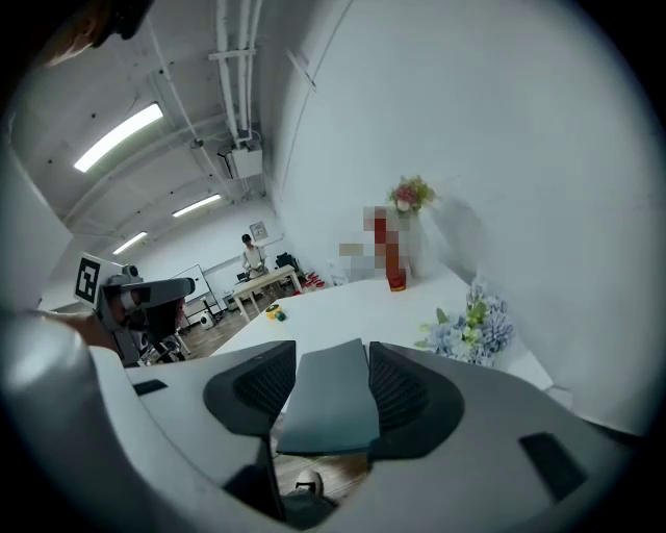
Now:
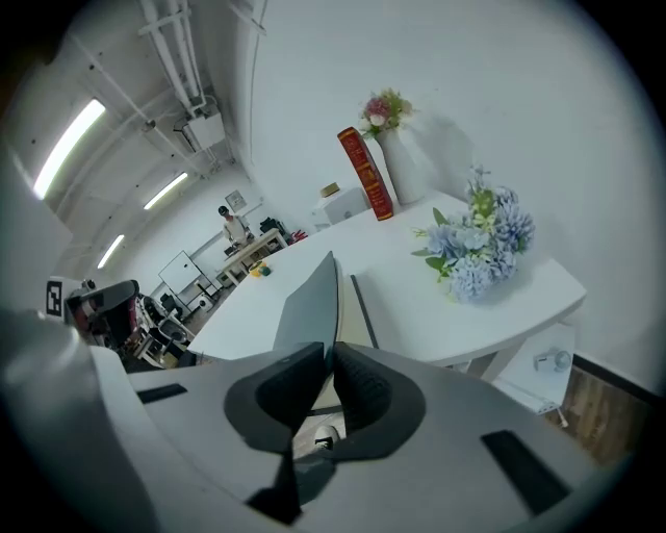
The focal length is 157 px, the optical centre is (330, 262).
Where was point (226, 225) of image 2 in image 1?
[245, 252]
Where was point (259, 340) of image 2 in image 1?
hidden
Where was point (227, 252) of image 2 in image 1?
[239, 277]
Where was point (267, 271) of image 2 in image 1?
[283, 316]
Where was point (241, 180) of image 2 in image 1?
[268, 213]
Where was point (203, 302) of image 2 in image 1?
[204, 319]
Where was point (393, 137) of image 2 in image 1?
[414, 217]
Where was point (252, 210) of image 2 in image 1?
[271, 243]
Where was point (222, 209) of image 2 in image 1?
[245, 237]
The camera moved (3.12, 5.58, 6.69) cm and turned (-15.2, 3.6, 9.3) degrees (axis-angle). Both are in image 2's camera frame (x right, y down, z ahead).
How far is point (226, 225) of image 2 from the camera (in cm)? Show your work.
Match in image 1: (245, 252)
Lens distortion: too large to triangulate
Depth by eye ≈ 273.3 cm
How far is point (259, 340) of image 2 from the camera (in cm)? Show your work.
Match in image 1: hidden, so can't triangulate
Depth by eye ≈ 27.5 cm
